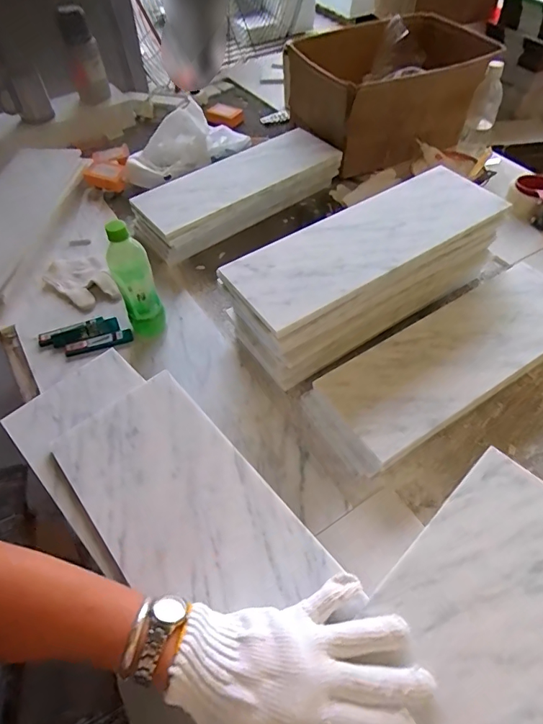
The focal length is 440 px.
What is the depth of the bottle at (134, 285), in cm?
71.1
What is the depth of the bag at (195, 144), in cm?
107.9
